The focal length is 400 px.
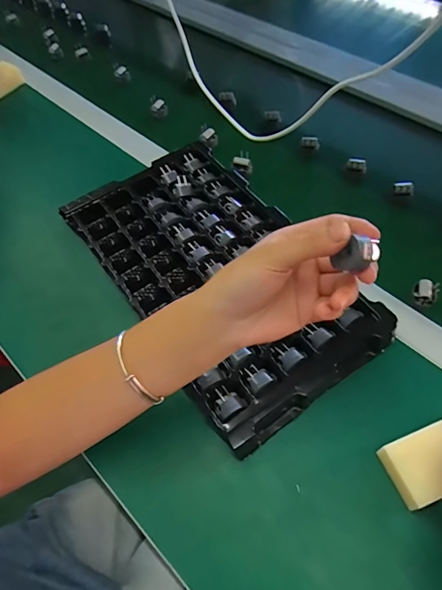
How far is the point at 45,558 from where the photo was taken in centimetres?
41.7

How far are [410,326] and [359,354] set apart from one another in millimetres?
69

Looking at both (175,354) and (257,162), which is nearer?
(175,354)

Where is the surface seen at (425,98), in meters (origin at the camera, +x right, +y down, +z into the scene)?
(0.309, -0.296, 0.609)

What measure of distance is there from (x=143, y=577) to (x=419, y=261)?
491 mm

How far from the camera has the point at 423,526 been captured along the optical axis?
0.319 meters

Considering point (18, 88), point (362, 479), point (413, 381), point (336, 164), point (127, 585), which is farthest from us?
point (18, 88)

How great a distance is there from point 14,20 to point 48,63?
0.606 ft

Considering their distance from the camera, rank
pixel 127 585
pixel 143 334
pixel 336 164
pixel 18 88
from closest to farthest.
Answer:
1. pixel 143 334
2. pixel 127 585
3. pixel 336 164
4. pixel 18 88

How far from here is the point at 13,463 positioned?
312 millimetres

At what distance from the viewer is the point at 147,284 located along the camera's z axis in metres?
0.467

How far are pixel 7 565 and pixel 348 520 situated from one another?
355 mm

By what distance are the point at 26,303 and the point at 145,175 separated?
220 millimetres

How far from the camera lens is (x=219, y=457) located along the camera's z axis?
369 mm

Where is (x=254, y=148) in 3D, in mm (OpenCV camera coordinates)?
(49, -211, 582)

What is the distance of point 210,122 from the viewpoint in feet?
1.969

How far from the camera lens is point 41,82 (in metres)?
0.734

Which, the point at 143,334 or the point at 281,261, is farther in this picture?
the point at 143,334

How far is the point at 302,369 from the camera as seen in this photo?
376 mm

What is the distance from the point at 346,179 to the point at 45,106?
19.62 inches

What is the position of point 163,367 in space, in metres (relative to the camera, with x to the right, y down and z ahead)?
(-0.043, 0.054, 0.301)

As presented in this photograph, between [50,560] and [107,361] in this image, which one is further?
[50,560]

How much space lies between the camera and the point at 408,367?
0.393m
